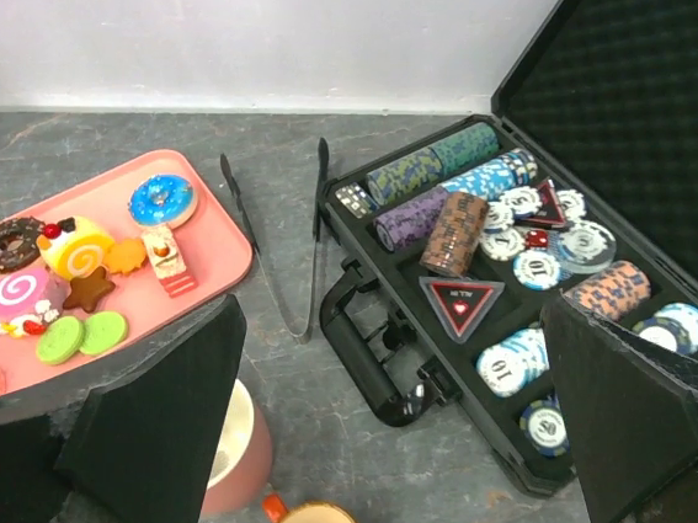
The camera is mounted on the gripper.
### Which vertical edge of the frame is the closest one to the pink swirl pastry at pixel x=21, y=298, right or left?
Left.

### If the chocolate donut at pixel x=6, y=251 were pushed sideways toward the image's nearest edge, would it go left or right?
Left.

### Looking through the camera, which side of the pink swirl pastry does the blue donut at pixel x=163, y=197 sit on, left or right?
Right.

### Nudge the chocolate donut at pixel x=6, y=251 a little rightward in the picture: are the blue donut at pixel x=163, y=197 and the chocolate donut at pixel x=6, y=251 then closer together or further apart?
Closer together.

